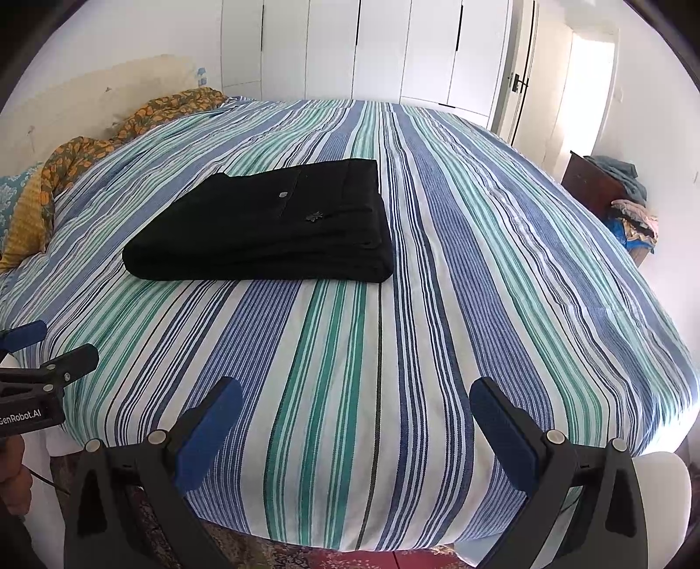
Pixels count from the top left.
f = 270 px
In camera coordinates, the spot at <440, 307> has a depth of 24.0 centimeters.
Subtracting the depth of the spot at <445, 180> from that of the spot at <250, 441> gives -31.9 centimeters.
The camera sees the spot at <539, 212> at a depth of 42.5 centimeters.
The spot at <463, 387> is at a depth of 17.2 centimeters.
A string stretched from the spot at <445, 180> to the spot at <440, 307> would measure 34.0 centimeters.
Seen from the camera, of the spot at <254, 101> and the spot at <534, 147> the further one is the spot at <534, 147>.
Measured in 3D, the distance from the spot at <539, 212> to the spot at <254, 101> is 170.5 centimeters.
